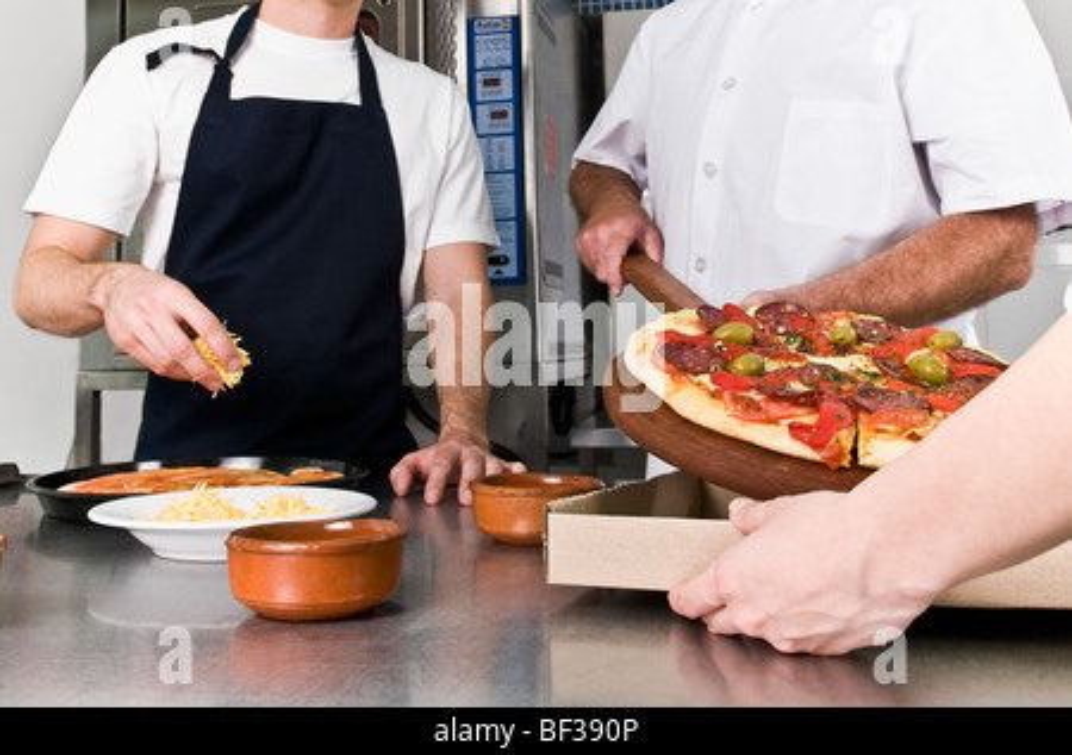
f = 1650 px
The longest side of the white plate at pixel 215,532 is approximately 0.24 m.
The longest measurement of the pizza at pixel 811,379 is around 0.32 m.
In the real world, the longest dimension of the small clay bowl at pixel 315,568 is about 0.12 m.
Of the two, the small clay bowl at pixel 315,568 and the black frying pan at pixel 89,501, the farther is the black frying pan.
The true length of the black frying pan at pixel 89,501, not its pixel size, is 0.32 m.
